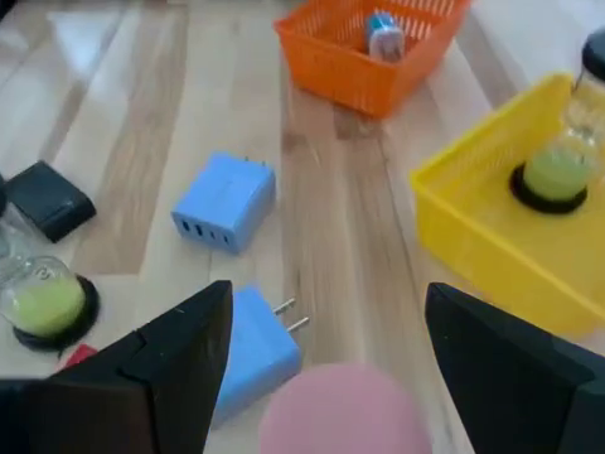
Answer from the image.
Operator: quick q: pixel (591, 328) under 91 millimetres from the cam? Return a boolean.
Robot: False
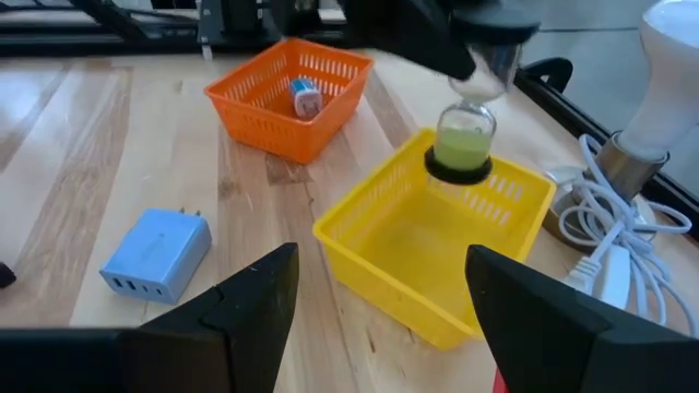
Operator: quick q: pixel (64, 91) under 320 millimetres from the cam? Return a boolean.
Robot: False
